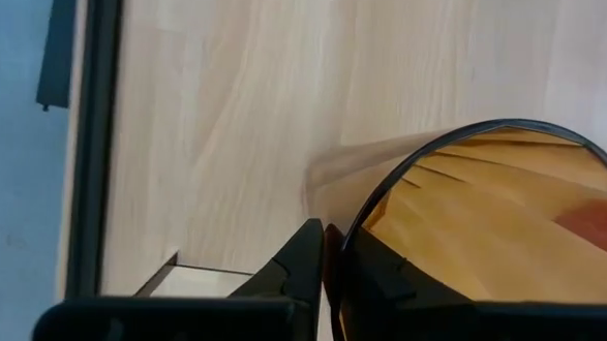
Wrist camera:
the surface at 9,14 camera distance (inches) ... 38.2
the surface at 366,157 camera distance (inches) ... 10.0
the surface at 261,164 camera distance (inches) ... 9.8
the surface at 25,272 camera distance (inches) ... 39.0
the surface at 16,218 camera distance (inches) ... 38.8
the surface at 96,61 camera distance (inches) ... 10.6
